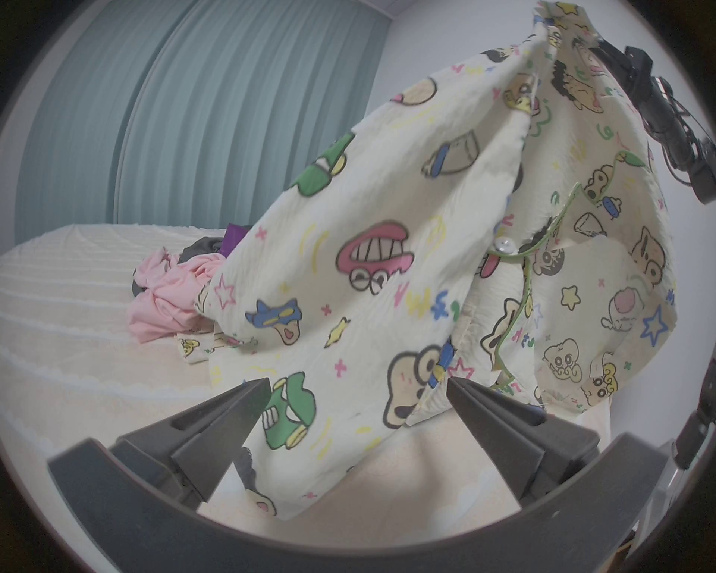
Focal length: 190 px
Determine whether the spot at (277, 192) or the spot at (512, 249) is closer to the camera. Use a full sentence.
Between the spot at (277, 192) and the spot at (512, 249), the one that comes first in depth is the spot at (512, 249).
Determine whether the spot at (271, 147) or the spot at (464, 405) is closer to the camera. Use a full sentence.
Between the spot at (271, 147) and the spot at (464, 405), the one that comes first in depth is the spot at (464, 405).
Determine whether the spot at (216, 180) or the spot at (408, 431) is closer to the camera. Use a full sentence.
Between the spot at (216, 180) and the spot at (408, 431), the one that comes first in depth is the spot at (408, 431).
distance camera the spot at (247, 192)
Report lengths in inches. Use a full sentence.
From the viewpoint of this photo, the spot at (247, 192) is 45.1 in away.
